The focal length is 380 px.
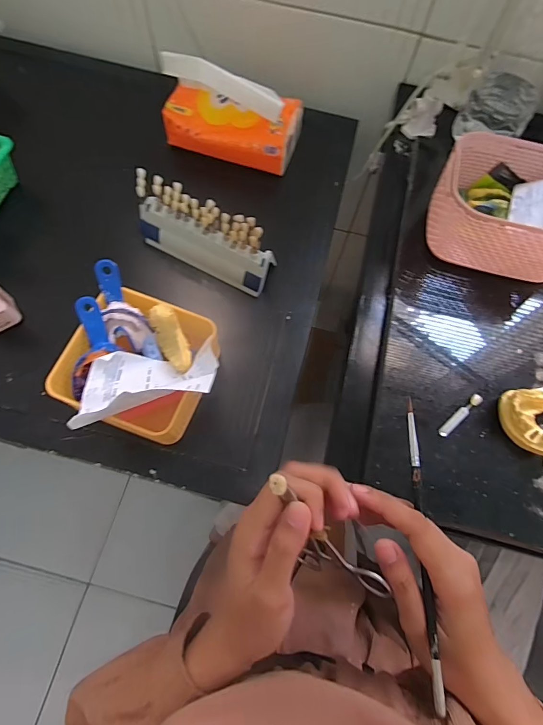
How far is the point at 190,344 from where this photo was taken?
422 mm

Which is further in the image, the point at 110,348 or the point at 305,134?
the point at 305,134

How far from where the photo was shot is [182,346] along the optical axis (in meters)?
0.403

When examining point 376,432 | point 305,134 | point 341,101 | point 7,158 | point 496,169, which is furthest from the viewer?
point 341,101

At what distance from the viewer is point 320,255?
52.2 centimetres

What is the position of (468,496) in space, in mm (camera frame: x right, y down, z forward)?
(180, 122, 349)

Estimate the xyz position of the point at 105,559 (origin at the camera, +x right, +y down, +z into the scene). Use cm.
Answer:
(-45.9, 54.4, 106.1)

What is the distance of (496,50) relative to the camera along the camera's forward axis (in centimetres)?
44.3

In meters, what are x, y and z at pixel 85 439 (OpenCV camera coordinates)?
(-0.200, 0.082, 0.412)

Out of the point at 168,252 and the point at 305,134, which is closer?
the point at 168,252

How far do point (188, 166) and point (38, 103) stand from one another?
0.349 meters

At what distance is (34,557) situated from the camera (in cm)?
121.4

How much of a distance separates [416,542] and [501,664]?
112 millimetres

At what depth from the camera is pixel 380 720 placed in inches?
8.74

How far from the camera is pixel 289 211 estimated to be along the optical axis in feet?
1.827

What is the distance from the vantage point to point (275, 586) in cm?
22.5

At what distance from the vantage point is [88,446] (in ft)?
1.351

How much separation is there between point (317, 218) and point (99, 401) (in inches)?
15.21

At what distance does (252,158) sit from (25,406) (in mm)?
433

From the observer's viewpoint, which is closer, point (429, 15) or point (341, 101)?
point (429, 15)

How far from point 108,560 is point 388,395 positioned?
1027mm

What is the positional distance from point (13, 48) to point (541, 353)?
0.882m

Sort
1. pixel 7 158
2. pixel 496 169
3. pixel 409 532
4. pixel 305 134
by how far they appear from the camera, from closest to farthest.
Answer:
pixel 409 532 → pixel 496 169 → pixel 7 158 → pixel 305 134
